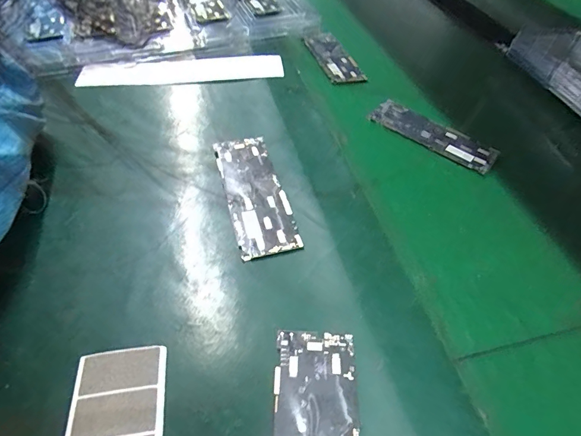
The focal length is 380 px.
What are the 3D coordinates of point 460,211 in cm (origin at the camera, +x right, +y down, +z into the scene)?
(13.8, -0.5, 30.6)

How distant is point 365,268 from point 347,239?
0.026 metres

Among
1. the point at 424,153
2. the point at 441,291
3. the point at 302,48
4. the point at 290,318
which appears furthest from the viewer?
the point at 302,48

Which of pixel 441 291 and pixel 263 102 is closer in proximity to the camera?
pixel 441 291

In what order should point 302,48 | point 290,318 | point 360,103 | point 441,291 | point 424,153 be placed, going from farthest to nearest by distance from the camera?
1. point 302,48
2. point 360,103
3. point 424,153
4. point 441,291
5. point 290,318

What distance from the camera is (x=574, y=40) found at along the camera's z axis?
0.485 meters

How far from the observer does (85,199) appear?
0.298 meters

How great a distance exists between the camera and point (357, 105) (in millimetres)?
396

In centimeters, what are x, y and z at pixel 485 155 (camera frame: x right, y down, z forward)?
(18.2, -5.9, 35.2)

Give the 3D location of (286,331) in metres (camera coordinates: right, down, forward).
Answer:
(-0.003, 0.067, 0.223)

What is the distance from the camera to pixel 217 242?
27.0 cm

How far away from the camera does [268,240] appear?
10.52 inches

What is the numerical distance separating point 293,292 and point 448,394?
0.340ft

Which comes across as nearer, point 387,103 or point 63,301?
point 63,301

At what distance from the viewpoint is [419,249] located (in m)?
0.276

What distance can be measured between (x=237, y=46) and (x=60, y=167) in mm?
240

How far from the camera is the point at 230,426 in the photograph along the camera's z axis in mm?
192

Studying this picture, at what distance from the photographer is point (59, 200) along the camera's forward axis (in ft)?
0.951

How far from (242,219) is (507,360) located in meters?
0.193

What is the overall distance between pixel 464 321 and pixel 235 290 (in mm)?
150

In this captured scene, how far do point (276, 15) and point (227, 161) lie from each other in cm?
27.7

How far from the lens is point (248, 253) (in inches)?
10.23

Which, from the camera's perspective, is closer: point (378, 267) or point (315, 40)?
point (378, 267)
